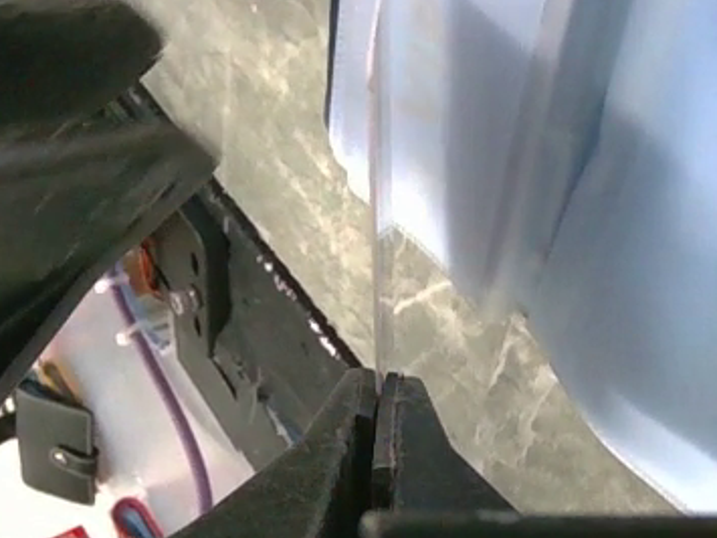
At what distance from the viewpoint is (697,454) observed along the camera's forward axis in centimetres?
13.9

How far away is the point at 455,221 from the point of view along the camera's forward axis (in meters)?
0.179

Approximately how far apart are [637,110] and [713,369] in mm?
41

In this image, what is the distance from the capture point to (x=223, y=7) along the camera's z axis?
0.278 metres

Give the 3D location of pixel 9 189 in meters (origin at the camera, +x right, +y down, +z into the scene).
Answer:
(-0.046, -0.011, 0.120)

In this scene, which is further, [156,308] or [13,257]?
[156,308]

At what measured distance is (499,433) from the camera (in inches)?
8.49

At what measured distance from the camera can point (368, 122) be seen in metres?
0.195

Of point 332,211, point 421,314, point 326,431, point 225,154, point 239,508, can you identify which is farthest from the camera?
point 225,154

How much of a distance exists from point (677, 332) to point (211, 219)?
9.17 inches

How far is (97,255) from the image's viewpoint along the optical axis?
139mm

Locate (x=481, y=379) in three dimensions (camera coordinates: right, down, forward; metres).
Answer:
(0.031, 0.027, 0.214)

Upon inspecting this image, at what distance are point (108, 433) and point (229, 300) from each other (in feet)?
1.310

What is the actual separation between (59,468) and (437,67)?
686 millimetres

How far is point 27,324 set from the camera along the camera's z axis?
140mm

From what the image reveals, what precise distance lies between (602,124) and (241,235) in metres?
0.200

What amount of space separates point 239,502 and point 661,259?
79 millimetres

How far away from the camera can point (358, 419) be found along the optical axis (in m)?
0.114

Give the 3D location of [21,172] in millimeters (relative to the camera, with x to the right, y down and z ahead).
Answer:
(-44, -13, 118)

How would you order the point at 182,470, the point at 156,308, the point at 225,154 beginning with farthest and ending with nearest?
the point at 182,470, the point at 156,308, the point at 225,154

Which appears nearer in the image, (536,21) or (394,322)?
(536,21)

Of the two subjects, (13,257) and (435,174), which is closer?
(13,257)

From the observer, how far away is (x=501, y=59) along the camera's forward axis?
0.495ft
